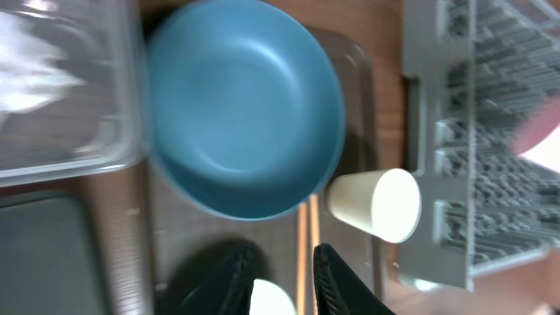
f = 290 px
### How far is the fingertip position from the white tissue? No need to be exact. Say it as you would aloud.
Twenty-three centimetres.

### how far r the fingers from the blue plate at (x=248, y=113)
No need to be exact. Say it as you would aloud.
Twenty-three centimetres.

